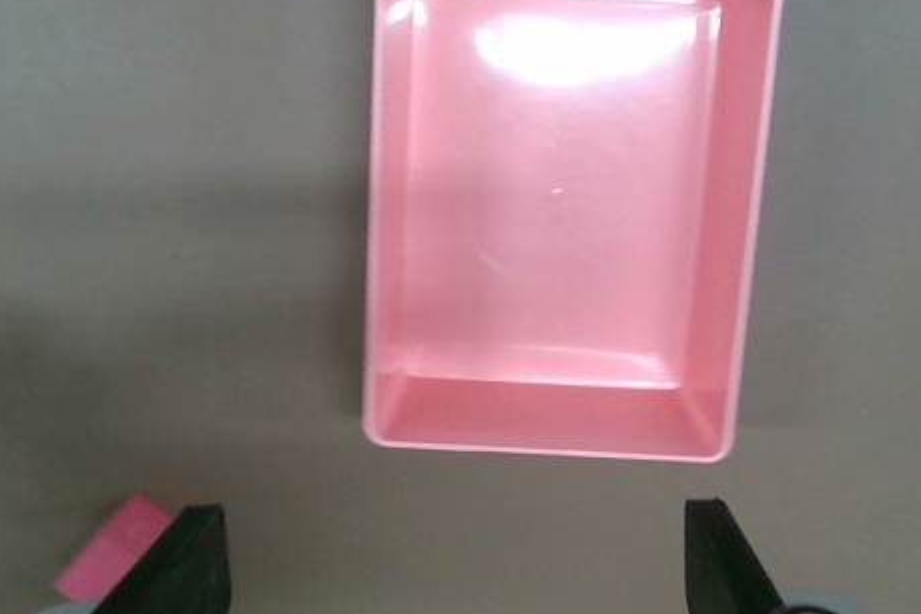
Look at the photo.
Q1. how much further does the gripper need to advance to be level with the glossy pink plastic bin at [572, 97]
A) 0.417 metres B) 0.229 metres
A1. A

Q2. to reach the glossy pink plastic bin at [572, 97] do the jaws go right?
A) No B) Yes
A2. B

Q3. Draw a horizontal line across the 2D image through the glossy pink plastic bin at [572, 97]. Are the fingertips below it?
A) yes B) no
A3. A

